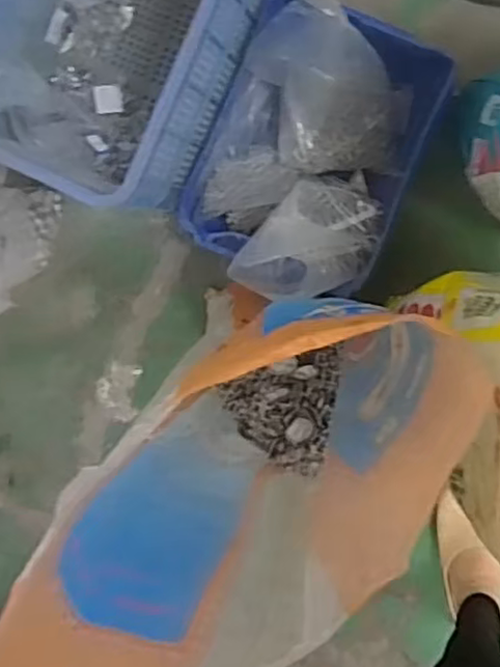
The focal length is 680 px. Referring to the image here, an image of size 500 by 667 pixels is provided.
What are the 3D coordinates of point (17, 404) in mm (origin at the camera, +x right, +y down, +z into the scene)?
(-375, 106, 1207)

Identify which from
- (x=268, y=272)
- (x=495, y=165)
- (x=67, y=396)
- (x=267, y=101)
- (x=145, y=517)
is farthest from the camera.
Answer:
(x=67, y=396)

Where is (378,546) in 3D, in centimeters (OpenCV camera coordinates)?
(8.9, 14.3, 48.9)

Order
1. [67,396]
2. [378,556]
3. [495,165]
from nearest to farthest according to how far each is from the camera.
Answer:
[378,556] < [495,165] < [67,396]

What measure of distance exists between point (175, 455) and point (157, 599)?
0.250m

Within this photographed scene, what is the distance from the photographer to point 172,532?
0.735 metres

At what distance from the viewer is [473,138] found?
942mm

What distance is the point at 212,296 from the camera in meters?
1.128

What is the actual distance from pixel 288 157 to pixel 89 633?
0.655m

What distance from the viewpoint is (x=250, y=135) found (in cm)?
103.7

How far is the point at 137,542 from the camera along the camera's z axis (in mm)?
687

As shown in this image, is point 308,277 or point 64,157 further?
point 64,157

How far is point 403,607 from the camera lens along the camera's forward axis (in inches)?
44.08

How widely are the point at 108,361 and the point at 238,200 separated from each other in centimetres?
35.9

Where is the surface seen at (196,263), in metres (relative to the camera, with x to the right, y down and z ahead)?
(-0.086, -0.117, 1.132)

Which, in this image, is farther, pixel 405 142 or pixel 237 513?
pixel 405 142

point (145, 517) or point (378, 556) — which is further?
point (145, 517)

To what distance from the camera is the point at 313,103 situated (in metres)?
0.940

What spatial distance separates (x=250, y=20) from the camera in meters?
0.946

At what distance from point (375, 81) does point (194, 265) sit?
0.421 m

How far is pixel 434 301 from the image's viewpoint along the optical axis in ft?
2.931

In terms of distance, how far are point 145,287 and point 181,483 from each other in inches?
16.62

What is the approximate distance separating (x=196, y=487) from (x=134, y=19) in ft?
2.474
